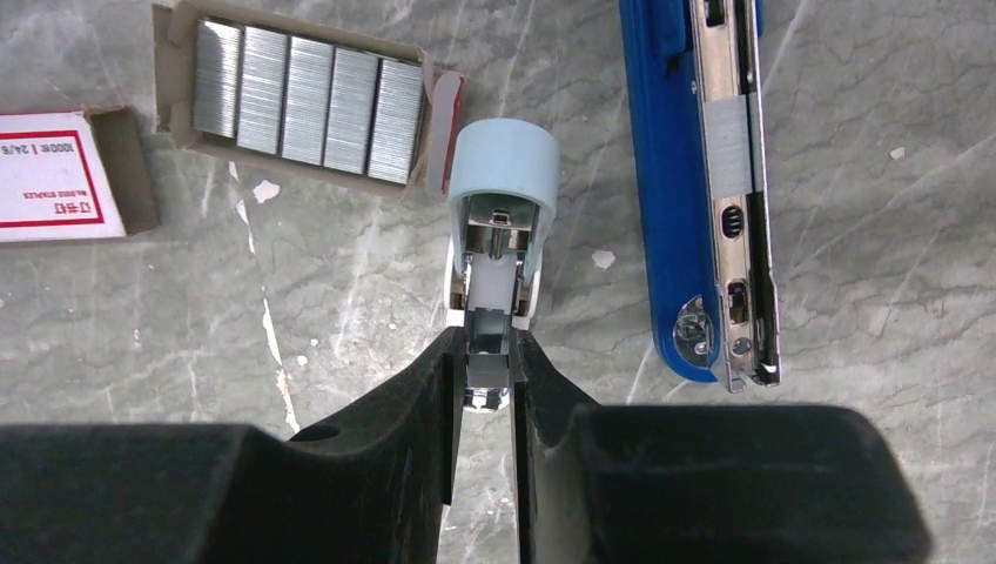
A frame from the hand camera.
Operator: Depth reading at the red-and-white box sleeve at pixel (47, 175) (cm)?
Robot: 14.7
Operator: Which is the closer of the two, the grey marbled table at pixel (893, 388) or the open tray at pixel (169, 47)?
Robot: open tray
Operator: Determine the physical width of the staples at pixel (308, 109). (Unit: cm)
Robot: 1.2
Operator: What's the span of the staples at pixel (308, 109) along its longest direction (cm)?
Robot: 3.4
